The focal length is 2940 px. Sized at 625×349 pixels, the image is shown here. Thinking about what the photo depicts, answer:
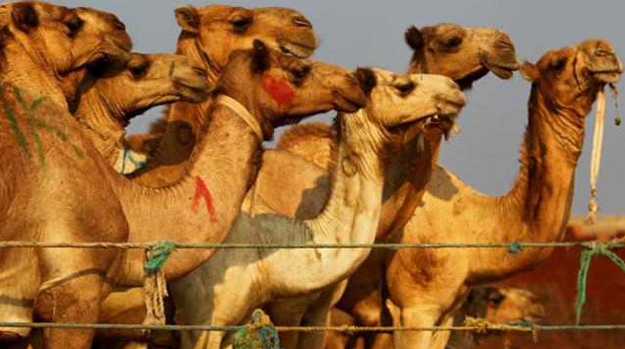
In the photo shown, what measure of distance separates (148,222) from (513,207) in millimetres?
7716

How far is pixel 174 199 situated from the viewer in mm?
15367

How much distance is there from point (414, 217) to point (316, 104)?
5.72 m

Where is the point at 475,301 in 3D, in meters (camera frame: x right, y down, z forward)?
(1.48, 1.15, 26.67)

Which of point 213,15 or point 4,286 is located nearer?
point 4,286

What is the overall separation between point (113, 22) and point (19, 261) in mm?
4453

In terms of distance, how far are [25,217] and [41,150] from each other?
0.50 meters

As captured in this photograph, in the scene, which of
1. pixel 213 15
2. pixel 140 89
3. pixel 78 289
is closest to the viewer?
pixel 78 289

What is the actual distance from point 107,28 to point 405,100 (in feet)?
6.78

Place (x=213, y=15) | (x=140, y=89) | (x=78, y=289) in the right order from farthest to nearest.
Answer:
1. (x=213, y=15)
2. (x=140, y=89)
3. (x=78, y=289)

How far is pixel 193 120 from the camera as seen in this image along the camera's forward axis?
20.3 metres

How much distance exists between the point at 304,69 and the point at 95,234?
301 centimetres

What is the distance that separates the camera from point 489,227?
2247cm

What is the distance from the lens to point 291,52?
2072 centimetres

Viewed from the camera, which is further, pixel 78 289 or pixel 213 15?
pixel 213 15

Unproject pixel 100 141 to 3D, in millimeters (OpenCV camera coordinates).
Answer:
(-1306, -203, 18078)

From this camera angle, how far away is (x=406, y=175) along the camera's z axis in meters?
20.7

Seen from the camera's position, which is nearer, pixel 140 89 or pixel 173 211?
pixel 173 211

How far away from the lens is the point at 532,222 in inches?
867

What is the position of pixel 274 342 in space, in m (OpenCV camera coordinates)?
(-0.18, 0.79, 13.88)

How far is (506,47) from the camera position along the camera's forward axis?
71.7 feet

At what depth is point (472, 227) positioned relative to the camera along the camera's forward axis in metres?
22.5

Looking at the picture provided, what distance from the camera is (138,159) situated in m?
20.3
